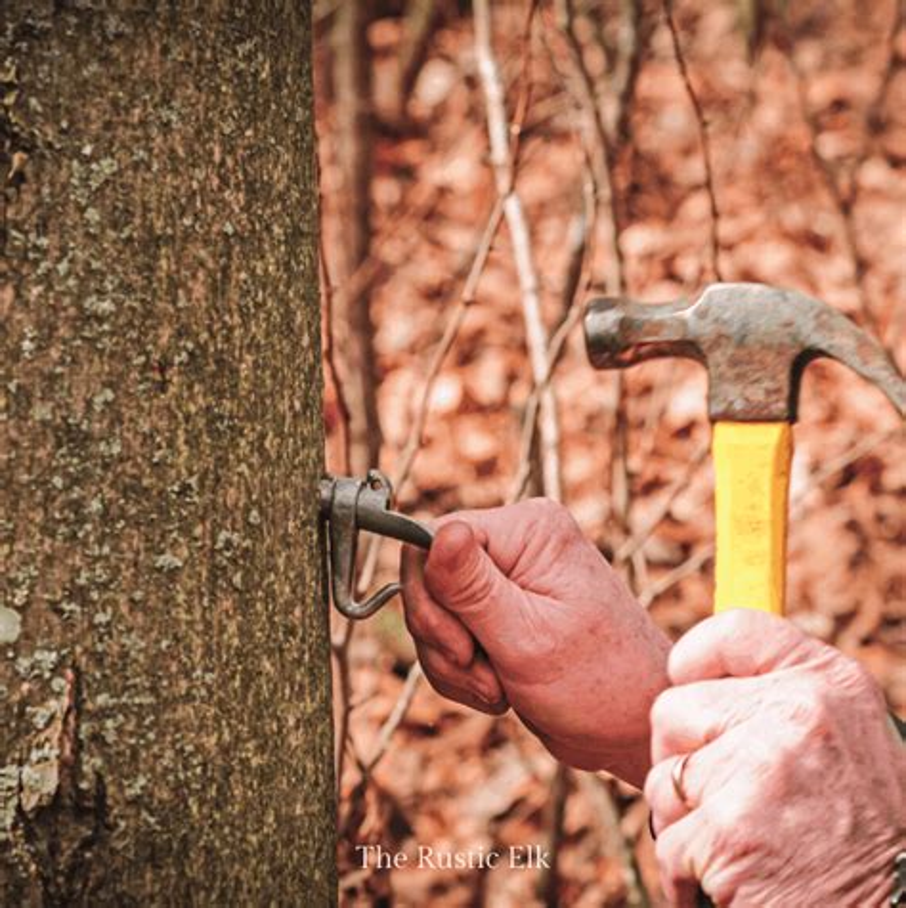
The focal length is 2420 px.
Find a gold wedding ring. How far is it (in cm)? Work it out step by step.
Location: (679, 780)
Opposite edges: (679, 757), (687, 809)
Span in pixels = √((687 − 679)² + (809 − 757)²) = 53 px
True span ≈ 2.0 cm
Distance from the camera = focal length × true span ÷ span in pixels = 2420 × 2.0 ÷ 53 = 91.3 cm
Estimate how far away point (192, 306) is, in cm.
82.1
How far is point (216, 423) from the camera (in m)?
0.829
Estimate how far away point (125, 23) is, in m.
0.811
